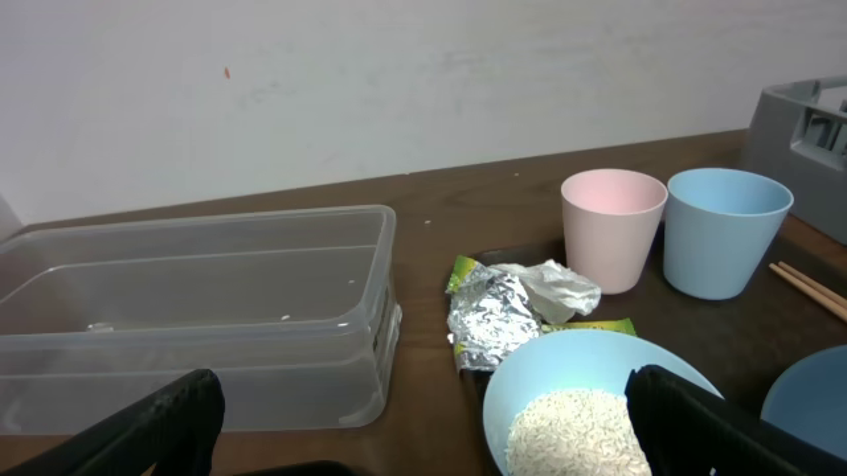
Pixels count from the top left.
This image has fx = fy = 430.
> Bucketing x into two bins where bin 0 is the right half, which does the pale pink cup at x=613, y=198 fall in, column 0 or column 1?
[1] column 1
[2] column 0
[2] column 0
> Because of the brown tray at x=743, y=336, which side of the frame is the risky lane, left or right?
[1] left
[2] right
[2] right
